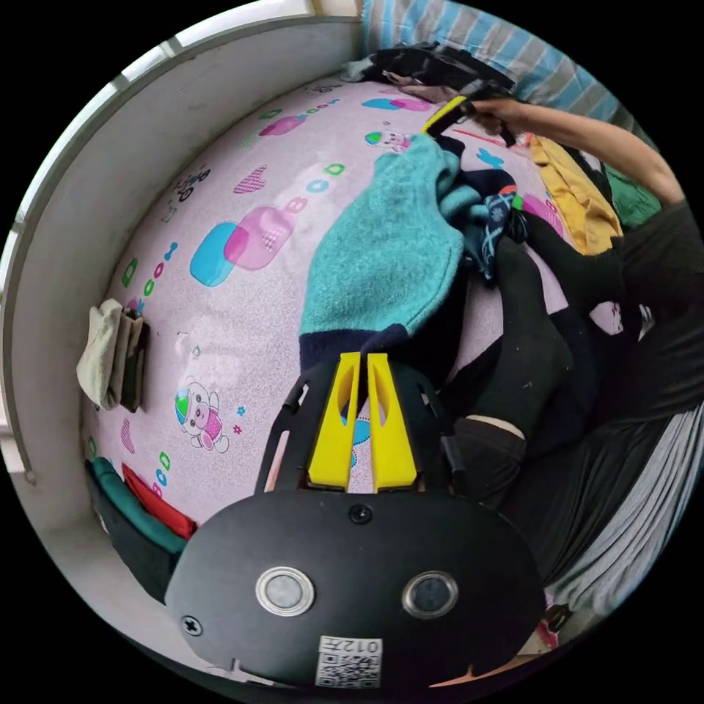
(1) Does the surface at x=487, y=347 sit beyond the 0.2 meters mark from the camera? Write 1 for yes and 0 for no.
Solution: 1
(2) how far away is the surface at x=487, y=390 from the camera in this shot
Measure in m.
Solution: 0.258 meters
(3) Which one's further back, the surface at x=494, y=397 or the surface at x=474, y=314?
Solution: the surface at x=474, y=314
